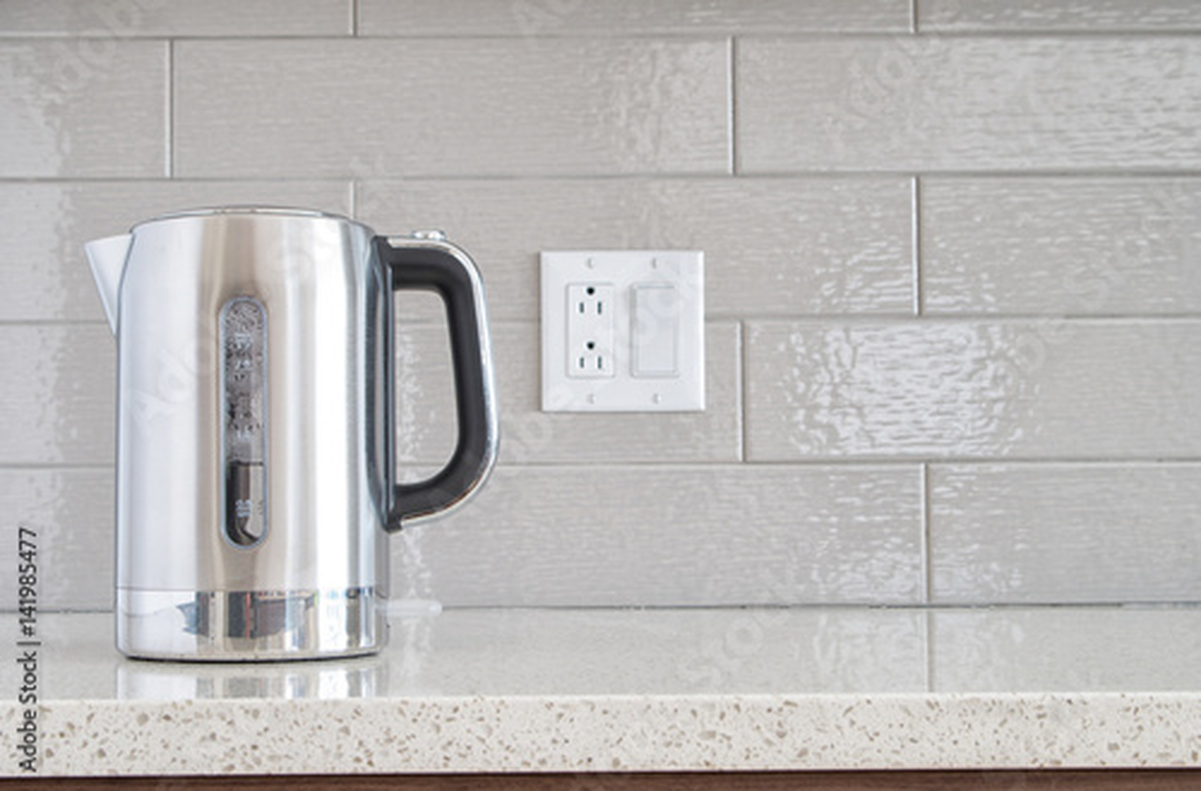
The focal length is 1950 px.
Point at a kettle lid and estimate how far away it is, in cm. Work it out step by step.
Position in the image: (246, 212)
Opposite edges: (135, 227), (347, 217)
Span in the image = sqrt((347 - 135)^2 + (227 - 217)^2) = 212 px
True span ≈ 11.7 cm
Distance = focal length * true span / span in the image = 1950 * 11.7 / 212 = 107.6 cm
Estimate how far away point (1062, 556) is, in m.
1.402
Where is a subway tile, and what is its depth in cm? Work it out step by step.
Position in the image: (450, 106)
Opposite edges: (176, 111), (729, 106)
Span in the image = sqrt((729 - 176)^2 + (111 - 106)^2) = 553 px
True span ≈ 39.9 cm
Distance = focal length * true span / span in the image = 1950 * 39.9 / 553 = 140.7 cm
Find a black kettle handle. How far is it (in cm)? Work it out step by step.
Position in the image: (467, 373)
Opposite edges: (440, 239), (455, 506)
Span in the image = sqrt((455 - 440)^2 + (506 - 239)^2) = 267 px
True span ≈ 15.6 cm
Distance = focal length * true span / span in the image = 1950 * 15.6 / 267 = 113.9 cm
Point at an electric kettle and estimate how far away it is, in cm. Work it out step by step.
Position in the image: (275, 429)
Opposite edges: (241, 659), (303, 212)
Span in the image = sqrt((303 - 241)^2 + (659 - 212)^2) = 451 px
True span ≈ 24.8 cm
Distance = focal length * true span / span in the image = 1950 * 24.8 / 451 = 107.2 cm
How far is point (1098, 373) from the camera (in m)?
1.412
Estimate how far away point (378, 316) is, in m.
1.119
